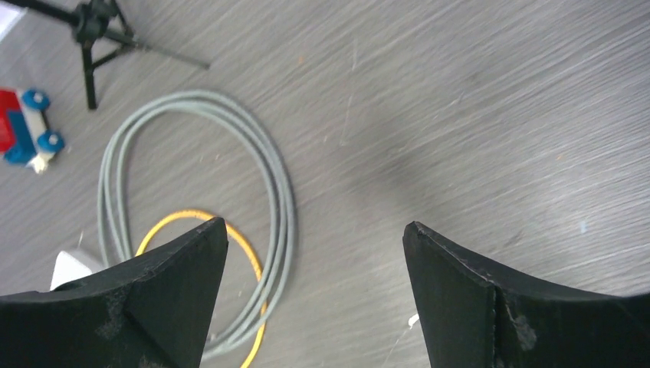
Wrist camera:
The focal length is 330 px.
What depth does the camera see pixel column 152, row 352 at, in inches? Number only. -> 3.2
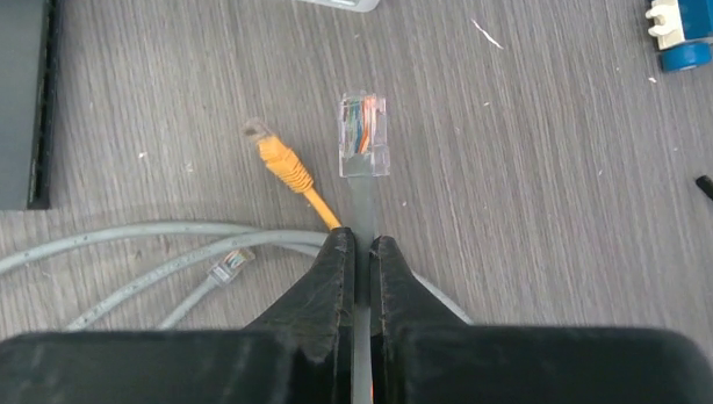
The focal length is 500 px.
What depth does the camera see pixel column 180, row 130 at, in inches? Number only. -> 9.9
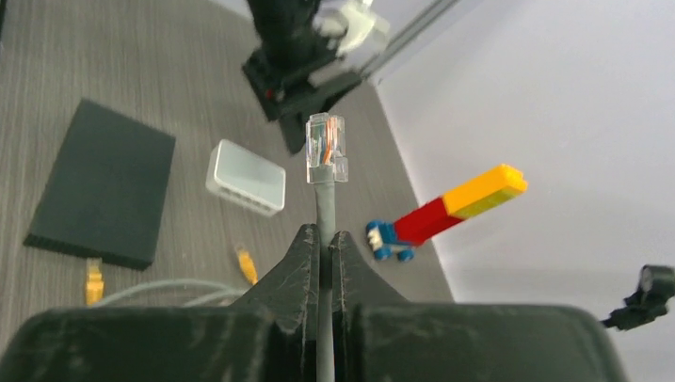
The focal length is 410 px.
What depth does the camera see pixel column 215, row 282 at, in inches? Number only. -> 17.2
